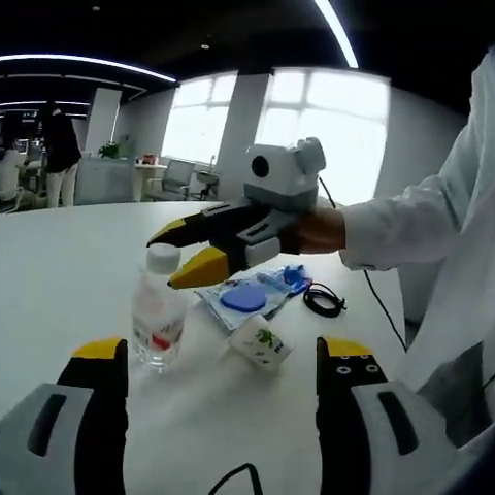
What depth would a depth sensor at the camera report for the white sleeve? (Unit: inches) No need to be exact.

8 inches

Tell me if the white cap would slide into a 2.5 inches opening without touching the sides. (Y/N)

Y

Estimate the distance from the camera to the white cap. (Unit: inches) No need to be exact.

8 inches

